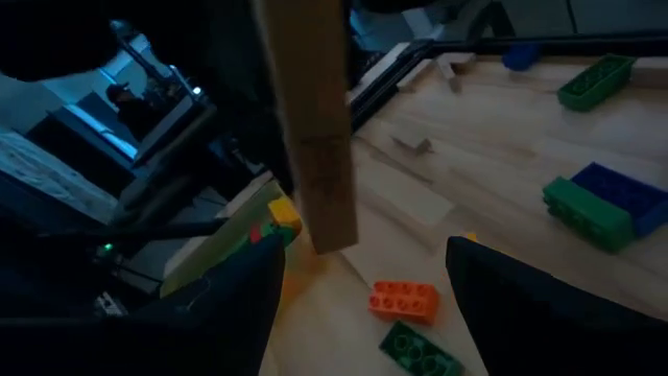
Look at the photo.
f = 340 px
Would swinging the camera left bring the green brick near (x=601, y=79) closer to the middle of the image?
No
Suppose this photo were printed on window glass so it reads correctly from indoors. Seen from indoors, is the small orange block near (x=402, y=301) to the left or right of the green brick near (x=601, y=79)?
Left
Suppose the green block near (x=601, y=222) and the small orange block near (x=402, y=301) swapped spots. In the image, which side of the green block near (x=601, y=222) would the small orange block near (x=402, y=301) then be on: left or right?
Right
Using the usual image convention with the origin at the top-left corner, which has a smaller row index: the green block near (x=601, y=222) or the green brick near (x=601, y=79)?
The green brick
